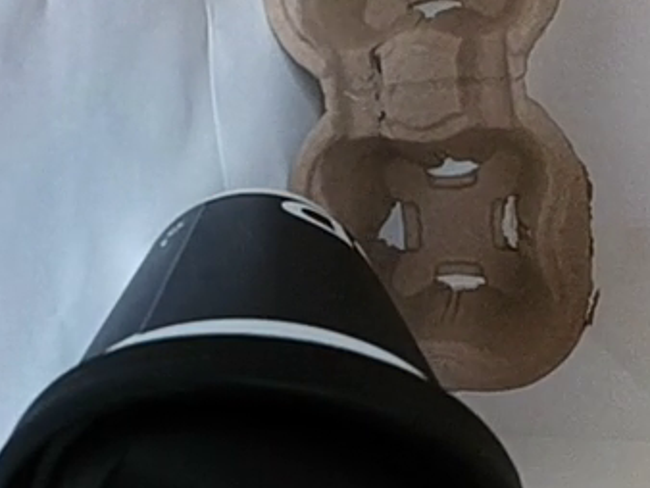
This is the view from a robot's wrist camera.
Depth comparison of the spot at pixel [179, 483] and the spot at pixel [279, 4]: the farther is the spot at pixel [279, 4].
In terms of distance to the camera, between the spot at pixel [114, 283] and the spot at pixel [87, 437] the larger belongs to the spot at pixel [114, 283].
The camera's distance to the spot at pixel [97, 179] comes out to 9 inches.
